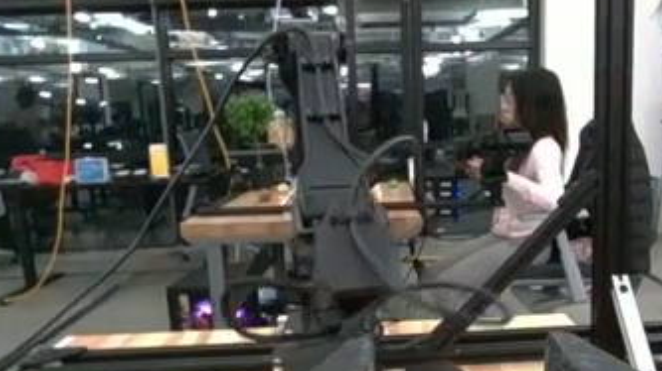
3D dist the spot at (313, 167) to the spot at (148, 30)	14 ft
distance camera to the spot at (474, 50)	16 ft
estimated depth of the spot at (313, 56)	2 ft
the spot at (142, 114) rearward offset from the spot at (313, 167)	13 ft
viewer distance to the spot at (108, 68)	15 ft
